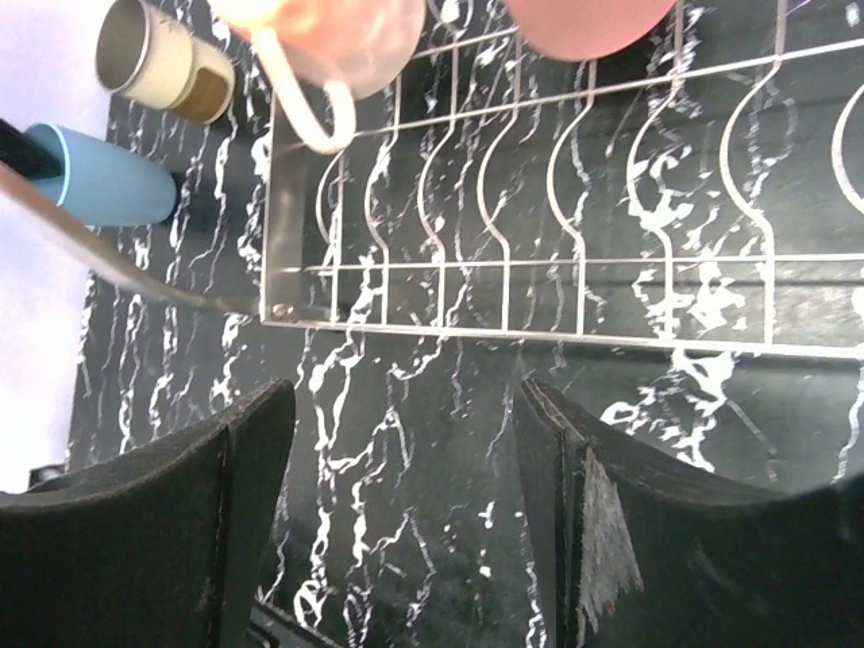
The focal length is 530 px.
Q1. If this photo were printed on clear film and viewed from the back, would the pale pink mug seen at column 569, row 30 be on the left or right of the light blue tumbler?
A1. Left.

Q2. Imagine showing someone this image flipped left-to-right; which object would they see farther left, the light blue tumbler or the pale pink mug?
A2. The pale pink mug.

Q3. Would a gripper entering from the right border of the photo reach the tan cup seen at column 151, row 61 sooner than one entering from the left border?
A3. No.

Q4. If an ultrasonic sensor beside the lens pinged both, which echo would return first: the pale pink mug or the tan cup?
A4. The pale pink mug.

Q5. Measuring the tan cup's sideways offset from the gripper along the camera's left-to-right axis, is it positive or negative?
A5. Negative.

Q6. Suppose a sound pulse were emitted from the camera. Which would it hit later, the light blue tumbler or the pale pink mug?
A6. The light blue tumbler.

